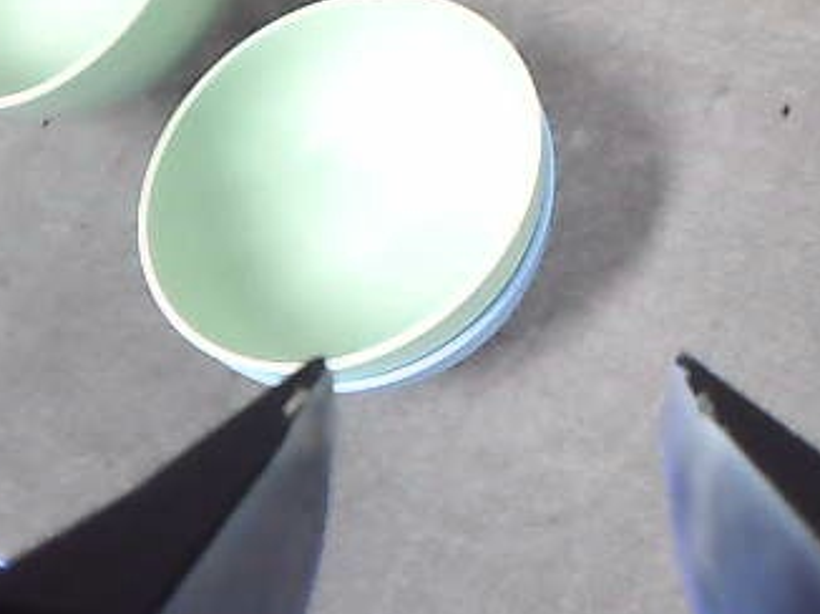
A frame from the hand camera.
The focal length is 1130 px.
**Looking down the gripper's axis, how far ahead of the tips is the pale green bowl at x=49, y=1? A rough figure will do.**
I'd say 35 centimetres.

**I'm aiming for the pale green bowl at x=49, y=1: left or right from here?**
My answer: left.

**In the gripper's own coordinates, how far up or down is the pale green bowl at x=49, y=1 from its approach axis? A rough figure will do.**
You'd move 3 centimetres down.

